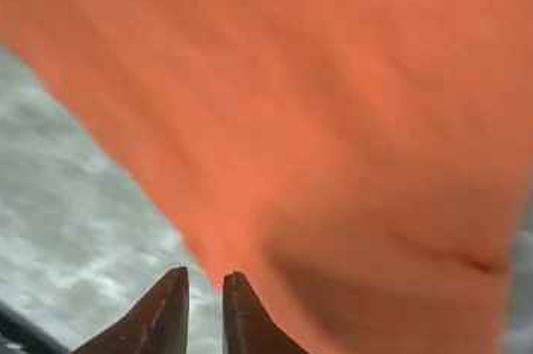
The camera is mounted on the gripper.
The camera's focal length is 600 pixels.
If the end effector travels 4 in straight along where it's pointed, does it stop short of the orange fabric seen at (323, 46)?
No.
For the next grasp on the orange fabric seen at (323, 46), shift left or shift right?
Right, as far as I can tell.
